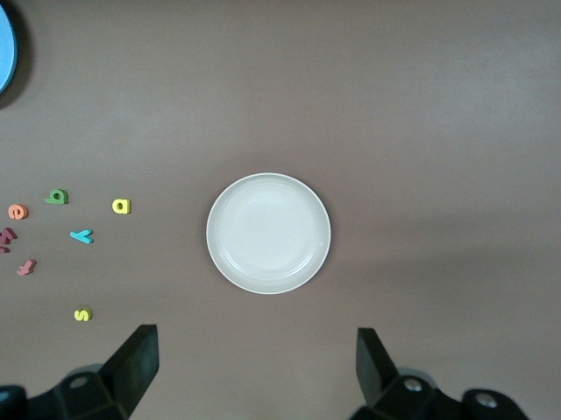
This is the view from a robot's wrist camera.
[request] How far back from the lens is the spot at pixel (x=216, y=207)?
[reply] around 21.2 inches
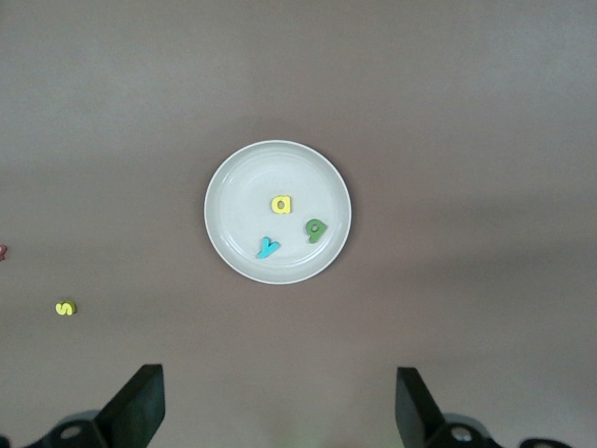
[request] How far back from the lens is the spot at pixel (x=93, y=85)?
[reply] around 20.9 inches
